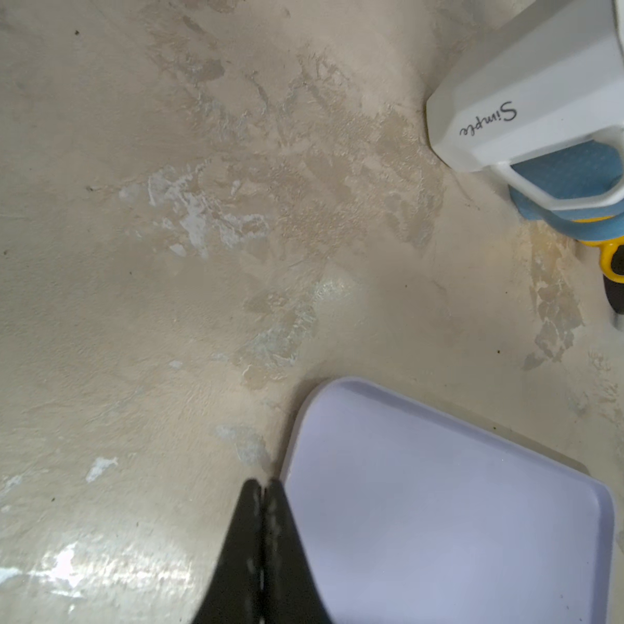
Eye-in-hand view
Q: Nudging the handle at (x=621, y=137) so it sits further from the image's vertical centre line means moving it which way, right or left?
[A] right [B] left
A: [A] right
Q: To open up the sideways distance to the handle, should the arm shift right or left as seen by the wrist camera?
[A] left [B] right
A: [A] left
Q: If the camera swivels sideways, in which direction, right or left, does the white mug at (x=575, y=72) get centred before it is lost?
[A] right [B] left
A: [A] right
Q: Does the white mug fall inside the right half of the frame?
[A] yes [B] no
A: [A] yes
